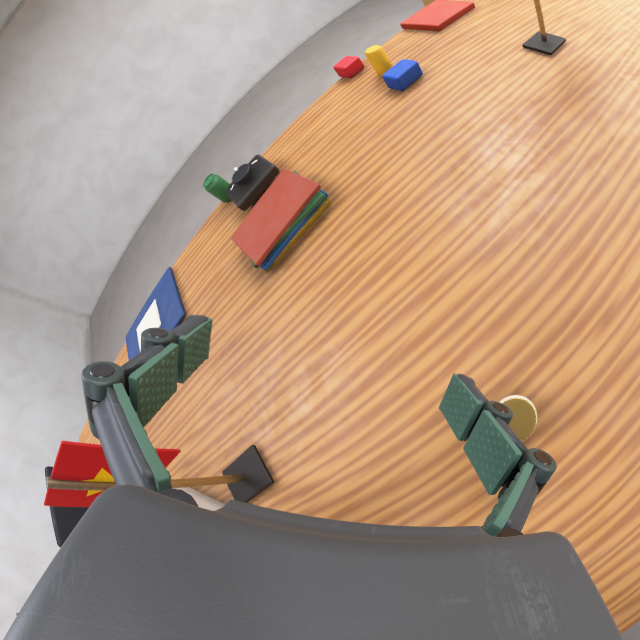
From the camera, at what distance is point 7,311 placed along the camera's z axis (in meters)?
2.717

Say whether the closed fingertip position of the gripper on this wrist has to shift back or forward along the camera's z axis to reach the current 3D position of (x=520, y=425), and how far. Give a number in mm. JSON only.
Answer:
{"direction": "forward", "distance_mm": 112}

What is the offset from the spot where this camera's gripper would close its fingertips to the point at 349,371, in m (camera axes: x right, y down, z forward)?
(0.043, 0.061, 0.350)

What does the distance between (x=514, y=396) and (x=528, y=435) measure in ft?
0.188

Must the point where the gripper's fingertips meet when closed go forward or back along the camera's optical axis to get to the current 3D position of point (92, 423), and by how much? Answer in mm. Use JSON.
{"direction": "back", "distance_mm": 83}

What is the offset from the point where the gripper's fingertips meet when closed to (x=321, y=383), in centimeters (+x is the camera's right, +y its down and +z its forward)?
(-0.4, 8.6, 37.3)

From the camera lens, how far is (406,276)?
0.508 m

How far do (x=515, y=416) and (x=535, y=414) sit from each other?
2.4 centimetres

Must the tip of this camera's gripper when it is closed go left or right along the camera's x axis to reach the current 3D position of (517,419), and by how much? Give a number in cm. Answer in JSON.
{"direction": "right", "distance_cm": 21.1}

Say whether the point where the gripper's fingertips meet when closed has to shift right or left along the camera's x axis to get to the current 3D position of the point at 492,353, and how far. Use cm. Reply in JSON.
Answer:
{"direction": "right", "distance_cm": 24.1}

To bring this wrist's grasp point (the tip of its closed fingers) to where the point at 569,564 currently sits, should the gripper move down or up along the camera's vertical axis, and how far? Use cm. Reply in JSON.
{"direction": "down", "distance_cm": 2.0}

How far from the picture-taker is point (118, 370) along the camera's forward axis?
90 mm

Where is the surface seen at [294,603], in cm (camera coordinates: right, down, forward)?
(-0.3, 3.5, 2.7)

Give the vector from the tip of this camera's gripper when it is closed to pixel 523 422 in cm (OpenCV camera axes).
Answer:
(21.7, 8.7, 11.1)

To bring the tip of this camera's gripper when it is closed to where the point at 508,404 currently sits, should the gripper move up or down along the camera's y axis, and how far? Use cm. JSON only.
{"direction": "down", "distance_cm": 6.8}

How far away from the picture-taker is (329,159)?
0.702 meters

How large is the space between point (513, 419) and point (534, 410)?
26mm

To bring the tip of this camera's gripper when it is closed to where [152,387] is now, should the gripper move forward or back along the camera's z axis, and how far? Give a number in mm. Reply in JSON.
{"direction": "back", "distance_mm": 64}

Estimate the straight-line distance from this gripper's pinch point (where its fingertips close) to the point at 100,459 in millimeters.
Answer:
337

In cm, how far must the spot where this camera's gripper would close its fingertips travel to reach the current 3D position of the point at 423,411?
32.1
